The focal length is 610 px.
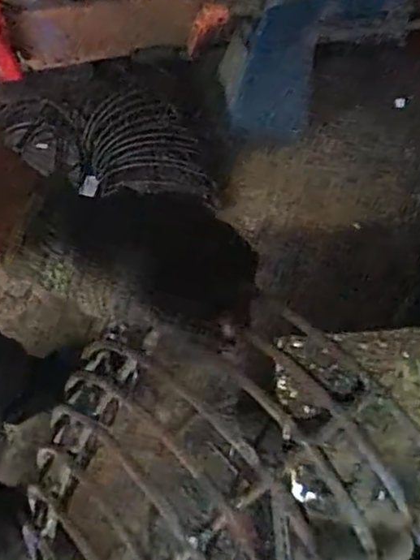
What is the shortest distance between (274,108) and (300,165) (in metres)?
0.162

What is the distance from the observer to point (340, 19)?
3.163ft

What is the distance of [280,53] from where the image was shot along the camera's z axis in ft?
3.475

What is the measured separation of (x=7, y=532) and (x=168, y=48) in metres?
0.902

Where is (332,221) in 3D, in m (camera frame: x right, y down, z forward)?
(0.262, -0.128, 1.317)

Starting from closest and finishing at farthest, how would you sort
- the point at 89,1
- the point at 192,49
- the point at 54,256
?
the point at 54,256 < the point at 89,1 < the point at 192,49

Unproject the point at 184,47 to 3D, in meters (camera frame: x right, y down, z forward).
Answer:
(-0.049, -0.467, 1.166)

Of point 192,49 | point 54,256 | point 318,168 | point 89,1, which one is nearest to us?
point 54,256

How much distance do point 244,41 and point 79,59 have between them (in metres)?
0.371

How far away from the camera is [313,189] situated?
1.305m

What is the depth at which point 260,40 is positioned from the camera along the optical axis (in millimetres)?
1033

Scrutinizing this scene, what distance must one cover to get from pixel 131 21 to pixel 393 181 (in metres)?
0.641

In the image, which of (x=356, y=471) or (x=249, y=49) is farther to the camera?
(x=249, y=49)

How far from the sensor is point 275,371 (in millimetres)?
296

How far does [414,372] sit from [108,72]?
3.547 ft

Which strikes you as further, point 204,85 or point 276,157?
point 276,157

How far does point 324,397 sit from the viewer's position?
29.5 centimetres

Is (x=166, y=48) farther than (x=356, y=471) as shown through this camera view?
Yes

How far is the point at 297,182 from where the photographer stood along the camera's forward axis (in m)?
1.302

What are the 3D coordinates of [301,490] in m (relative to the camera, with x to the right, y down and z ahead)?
(0.040, 0.093, 0.291)

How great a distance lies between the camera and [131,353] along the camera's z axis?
318 millimetres

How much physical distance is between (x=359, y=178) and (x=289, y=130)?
202mm

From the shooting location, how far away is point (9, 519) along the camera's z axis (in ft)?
3.205
